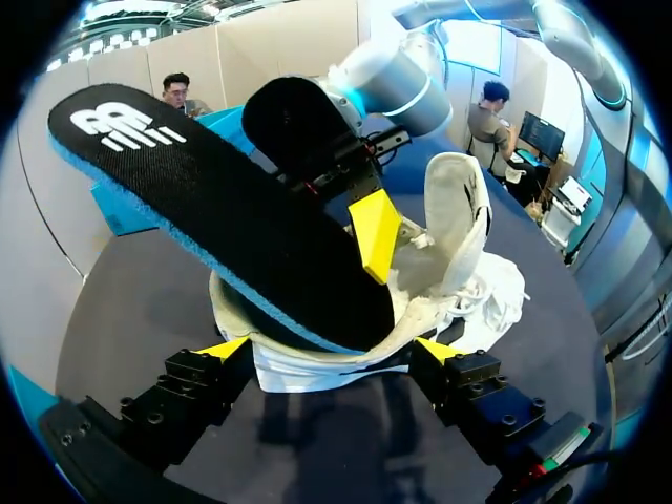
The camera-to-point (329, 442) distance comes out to thirteen centimetres.
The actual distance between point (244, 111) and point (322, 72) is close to two hundred nineteen centimetres.
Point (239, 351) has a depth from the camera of nine centimetres.
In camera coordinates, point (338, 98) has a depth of nineteen centimetres.
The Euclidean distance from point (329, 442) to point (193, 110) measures one hundred ninety-two centimetres.
